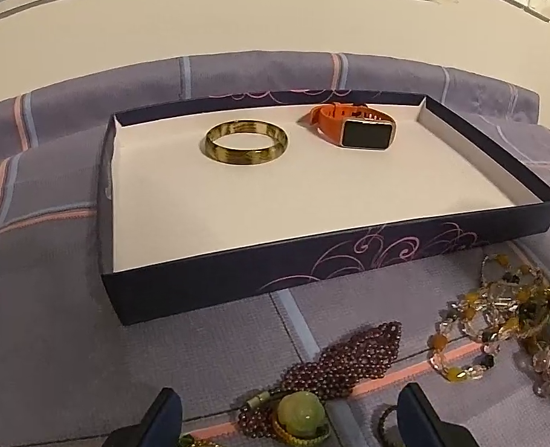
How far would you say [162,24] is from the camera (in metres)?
0.328

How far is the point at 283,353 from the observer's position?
0.145m

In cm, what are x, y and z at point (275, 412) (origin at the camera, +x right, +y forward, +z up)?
(0.0, 11.8, -6.6)

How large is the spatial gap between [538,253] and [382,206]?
0.119m

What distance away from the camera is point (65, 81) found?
0.317 m

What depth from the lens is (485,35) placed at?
445 mm

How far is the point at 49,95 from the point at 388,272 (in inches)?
13.66

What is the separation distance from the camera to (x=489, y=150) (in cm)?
28.4

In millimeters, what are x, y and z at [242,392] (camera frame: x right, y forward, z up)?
(-13, 129, -64)

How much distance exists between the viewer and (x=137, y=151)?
10.72 inches

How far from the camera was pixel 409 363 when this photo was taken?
142 millimetres

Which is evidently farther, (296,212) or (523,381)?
(296,212)

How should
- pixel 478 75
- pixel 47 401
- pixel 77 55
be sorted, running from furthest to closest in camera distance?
pixel 478 75, pixel 77 55, pixel 47 401

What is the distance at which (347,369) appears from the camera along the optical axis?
13.7 centimetres

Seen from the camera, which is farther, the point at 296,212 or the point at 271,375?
the point at 296,212

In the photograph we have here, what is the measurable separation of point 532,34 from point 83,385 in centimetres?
72.7

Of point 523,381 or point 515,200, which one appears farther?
point 515,200

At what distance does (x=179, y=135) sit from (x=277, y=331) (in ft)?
0.645

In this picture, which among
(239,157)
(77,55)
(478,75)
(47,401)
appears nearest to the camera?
(47,401)

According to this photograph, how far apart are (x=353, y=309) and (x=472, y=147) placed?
0.228 m

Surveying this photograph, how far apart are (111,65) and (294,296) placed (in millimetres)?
314

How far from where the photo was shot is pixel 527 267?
199 mm

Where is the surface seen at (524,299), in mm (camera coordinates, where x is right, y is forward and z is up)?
(139, 168, -36)
